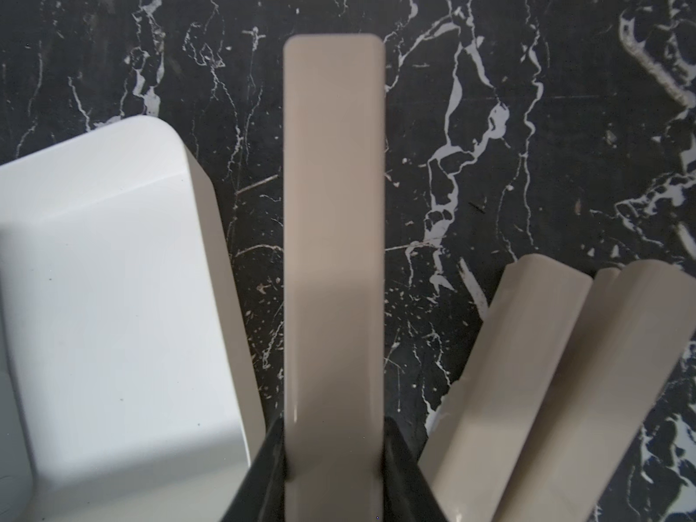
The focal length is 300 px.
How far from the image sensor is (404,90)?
183 millimetres

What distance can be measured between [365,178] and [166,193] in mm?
164

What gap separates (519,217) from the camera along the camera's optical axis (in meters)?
0.170

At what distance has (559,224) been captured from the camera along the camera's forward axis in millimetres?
168

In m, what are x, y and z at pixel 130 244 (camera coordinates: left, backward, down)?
(0.137, -0.182, -0.010)

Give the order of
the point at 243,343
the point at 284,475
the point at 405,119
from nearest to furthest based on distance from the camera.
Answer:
the point at 284,475 → the point at 243,343 → the point at 405,119

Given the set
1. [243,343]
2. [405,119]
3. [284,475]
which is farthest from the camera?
[405,119]

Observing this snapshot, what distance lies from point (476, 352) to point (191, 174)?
0.540ft

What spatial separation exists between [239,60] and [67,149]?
111mm

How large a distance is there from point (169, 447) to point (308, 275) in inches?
6.36

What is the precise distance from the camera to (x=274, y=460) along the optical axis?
0.066 m

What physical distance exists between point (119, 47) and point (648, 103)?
0.335m

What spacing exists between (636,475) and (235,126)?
284 millimetres

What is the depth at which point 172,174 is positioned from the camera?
0.185 meters

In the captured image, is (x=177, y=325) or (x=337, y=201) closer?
(x=337, y=201)

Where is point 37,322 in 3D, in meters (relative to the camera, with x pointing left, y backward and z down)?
(0.195, -0.180, 0.036)

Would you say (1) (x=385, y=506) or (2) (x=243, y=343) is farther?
(2) (x=243, y=343)

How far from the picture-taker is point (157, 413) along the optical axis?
0.555ft

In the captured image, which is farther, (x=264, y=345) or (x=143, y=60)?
(x=143, y=60)

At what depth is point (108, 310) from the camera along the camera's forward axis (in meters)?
0.178

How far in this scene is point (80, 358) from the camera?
6.93 inches

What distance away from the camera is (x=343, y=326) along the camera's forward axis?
75 millimetres

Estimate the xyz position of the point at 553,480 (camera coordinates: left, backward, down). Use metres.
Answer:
(-0.086, -0.125, 0.085)
